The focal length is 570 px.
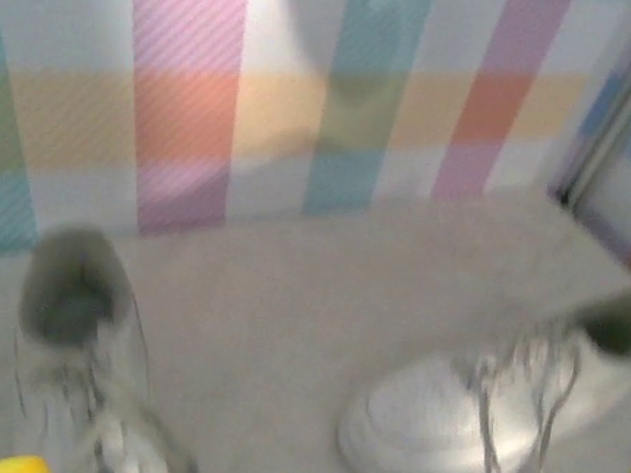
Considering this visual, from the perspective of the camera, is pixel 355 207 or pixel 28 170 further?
pixel 355 207

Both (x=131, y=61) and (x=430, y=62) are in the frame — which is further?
(x=430, y=62)

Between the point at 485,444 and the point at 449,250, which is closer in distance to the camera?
the point at 485,444

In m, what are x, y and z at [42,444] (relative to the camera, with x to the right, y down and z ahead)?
(-0.155, 0.118, 0.316)

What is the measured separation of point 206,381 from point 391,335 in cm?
17.8

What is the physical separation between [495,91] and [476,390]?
36.5cm

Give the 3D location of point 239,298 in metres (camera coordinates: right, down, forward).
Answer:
(-0.070, 0.058, 0.522)

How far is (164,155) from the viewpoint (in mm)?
518

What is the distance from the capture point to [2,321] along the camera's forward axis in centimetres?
45.3

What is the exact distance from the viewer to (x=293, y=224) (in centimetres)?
61.7

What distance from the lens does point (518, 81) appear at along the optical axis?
2.095 feet

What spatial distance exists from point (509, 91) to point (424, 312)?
279mm

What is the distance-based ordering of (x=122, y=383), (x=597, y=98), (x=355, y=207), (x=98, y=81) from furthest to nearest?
1. (x=597, y=98)
2. (x=355, y=207)
3. (x=98, y=81)
4. (x=122, y=383)

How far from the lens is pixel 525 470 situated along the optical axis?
440mm

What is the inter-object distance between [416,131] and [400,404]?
1.084 feet

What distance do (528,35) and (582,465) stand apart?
1.412 ft

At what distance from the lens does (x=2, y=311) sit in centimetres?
46.0

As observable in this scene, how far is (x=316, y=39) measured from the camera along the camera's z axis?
1.660 feet

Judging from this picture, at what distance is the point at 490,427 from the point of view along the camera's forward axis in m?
0.40

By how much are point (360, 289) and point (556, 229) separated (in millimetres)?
316

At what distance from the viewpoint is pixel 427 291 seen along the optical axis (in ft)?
1.90

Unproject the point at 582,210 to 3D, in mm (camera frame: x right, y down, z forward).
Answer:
(388, -37, 807)

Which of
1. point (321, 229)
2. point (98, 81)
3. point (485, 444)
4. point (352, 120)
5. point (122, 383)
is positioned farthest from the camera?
point (321, 229)
